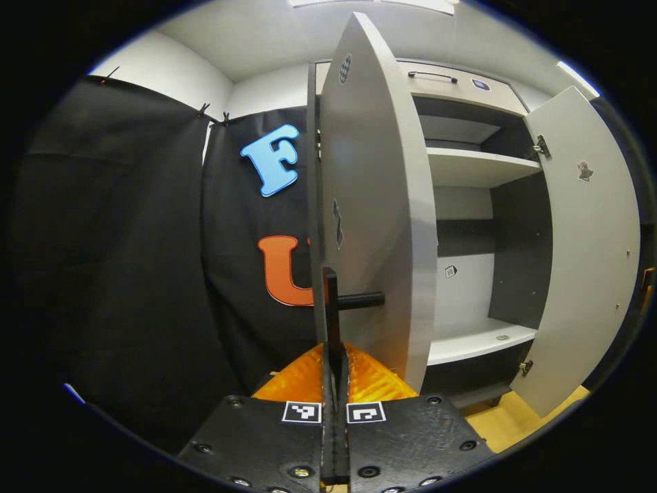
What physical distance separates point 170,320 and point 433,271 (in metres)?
0.819

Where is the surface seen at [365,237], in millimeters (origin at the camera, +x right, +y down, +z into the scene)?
(27, -7, 158)

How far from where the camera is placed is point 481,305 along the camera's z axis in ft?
1.709

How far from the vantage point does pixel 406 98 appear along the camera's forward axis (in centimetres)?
9.5

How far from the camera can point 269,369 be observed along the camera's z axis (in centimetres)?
80.5

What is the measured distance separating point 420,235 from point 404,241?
1.0 cm

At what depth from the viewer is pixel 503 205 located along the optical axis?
1.472ft

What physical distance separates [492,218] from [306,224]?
618 millimetres

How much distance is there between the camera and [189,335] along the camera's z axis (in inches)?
24.99

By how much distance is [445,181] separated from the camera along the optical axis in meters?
0.454

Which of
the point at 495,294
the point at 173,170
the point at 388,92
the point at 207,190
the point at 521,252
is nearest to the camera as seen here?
the point at 388,92

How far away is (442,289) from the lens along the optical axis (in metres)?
0.534

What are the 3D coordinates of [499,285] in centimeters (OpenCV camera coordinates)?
(48.9, 12.6, 47.7)

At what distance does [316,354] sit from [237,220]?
78.0cm

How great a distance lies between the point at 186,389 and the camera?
0.522 meters

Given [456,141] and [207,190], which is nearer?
[456,141]

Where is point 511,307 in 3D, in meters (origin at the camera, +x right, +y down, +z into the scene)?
(0.482, 0.181, 0.408)

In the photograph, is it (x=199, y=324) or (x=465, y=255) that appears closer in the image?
(x=465, y=255)

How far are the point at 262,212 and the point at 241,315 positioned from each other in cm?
47.3

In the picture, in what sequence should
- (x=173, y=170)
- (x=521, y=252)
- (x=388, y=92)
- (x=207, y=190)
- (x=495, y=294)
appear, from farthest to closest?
(x=207, y=190), (x=173, y=170), (x=495, y=294), (x=521, y=252), (x=388, y=92)

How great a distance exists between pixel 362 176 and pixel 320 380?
15.2 centimetres

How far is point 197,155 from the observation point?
2.332 feet

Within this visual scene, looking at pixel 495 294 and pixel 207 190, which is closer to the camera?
pixel 495 294
